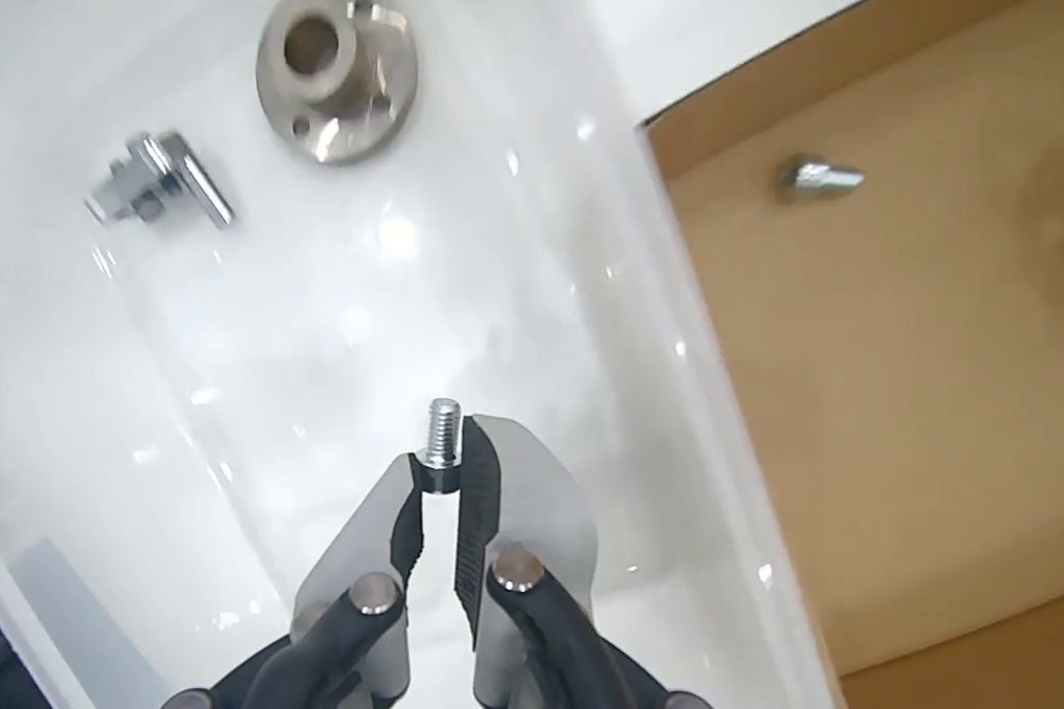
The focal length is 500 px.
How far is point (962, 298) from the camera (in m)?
0.155
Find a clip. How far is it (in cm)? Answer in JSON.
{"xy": [156, 186], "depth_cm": 18.5}
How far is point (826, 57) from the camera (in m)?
0.115
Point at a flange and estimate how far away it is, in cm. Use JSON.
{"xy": [339, 81], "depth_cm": 16.0}
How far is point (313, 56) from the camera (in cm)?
16.5
